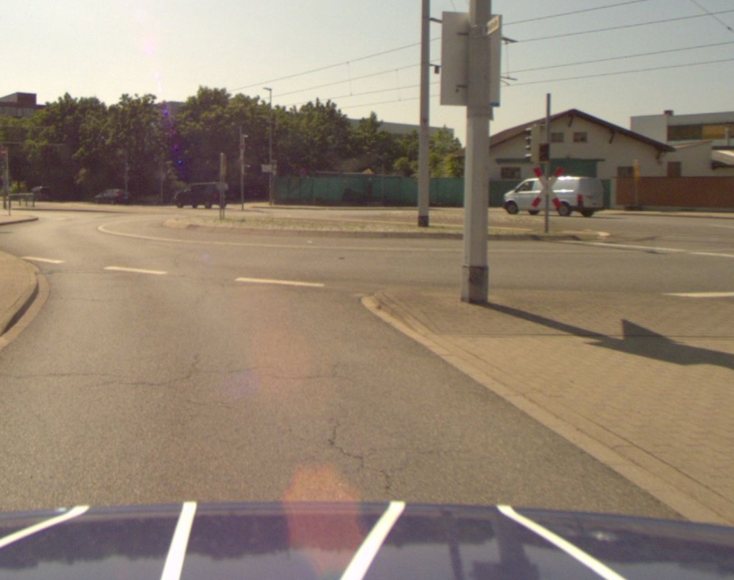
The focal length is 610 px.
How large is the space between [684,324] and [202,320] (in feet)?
19.8

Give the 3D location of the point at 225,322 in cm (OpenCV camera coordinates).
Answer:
(-192, 47, 823)

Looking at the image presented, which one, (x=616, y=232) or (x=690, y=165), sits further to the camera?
(x=690, y=165)

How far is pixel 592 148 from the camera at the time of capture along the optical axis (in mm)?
54495

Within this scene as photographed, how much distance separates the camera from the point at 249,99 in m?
60.9

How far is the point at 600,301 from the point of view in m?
11.3

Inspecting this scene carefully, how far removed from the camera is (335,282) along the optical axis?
11.7 m

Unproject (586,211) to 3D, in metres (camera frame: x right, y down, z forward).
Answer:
(9.76, -3.94, 33.06)

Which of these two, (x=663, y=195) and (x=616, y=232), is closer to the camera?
(x=616, y=232)

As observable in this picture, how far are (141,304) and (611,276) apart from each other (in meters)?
9.54

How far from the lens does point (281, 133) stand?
205 ft

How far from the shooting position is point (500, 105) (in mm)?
8398

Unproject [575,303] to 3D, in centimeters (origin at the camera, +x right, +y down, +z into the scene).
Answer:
(303, 13, 1103)

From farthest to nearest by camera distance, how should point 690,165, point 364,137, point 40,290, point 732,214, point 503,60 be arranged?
point 364,137
point 690,165
point 732,214
point 40,290
point 503,60

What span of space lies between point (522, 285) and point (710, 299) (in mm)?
2629

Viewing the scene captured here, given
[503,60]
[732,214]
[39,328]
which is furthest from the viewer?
[732,214]

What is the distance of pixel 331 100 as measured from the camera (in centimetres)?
7404

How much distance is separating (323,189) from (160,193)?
21.4 metres

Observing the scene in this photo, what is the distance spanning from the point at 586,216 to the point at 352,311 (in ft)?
86.3

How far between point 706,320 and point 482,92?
425 centimetres

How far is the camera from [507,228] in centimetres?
2814

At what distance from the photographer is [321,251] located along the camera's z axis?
1580 cm

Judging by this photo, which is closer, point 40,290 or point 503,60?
point 503,60
